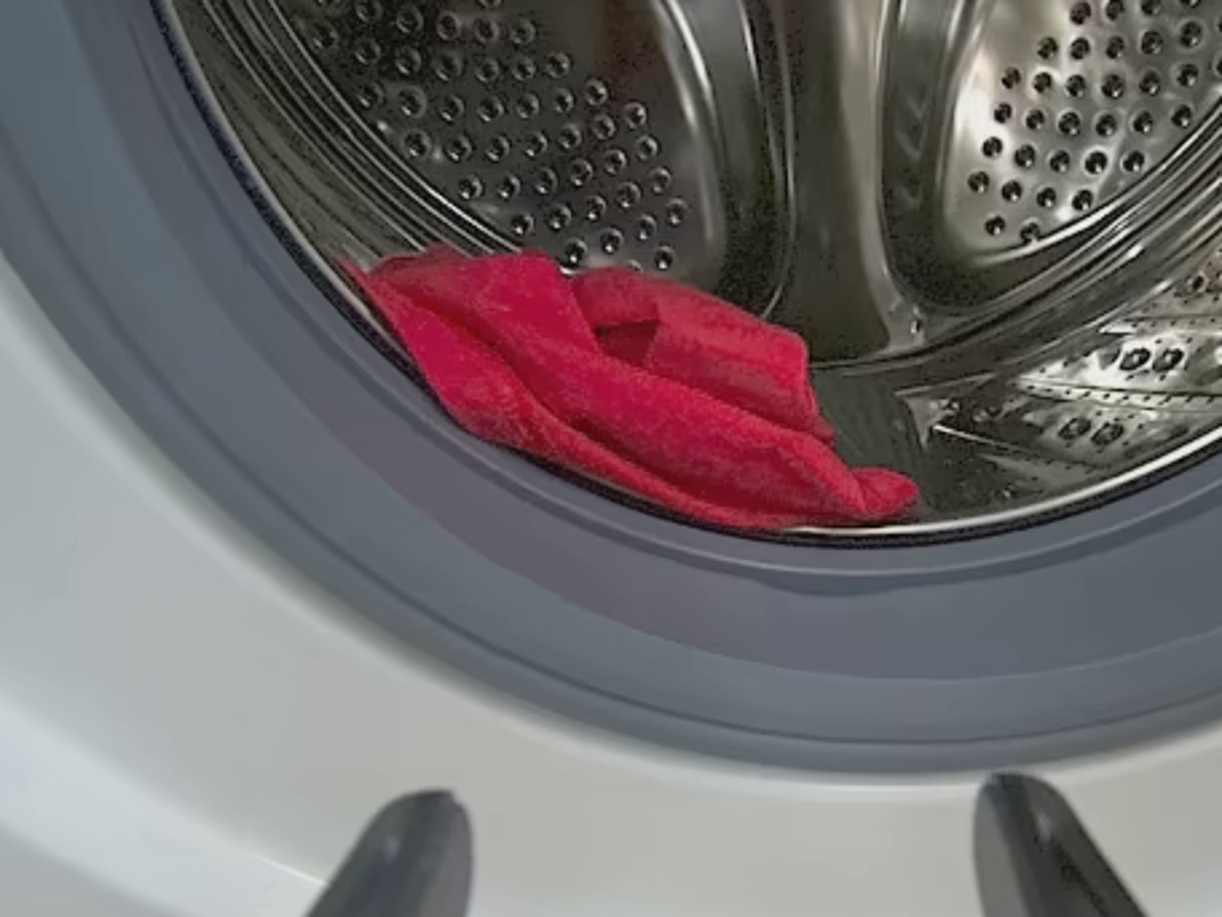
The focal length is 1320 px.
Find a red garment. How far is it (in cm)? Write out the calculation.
Pixel: (612, 374)
Edge pixels: (598, 482), (673, 284)
Apparent span = √((673 − 598)² + (482 − 284)²) = 212 px
True span ≈ 4.8 cm
Depth = focal length × true span ÷ apparent span = 1320 × 4.8 ÷ 212 = 29.9 cm
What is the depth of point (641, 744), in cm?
27.4
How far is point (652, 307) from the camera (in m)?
0.296
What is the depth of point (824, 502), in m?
0.314
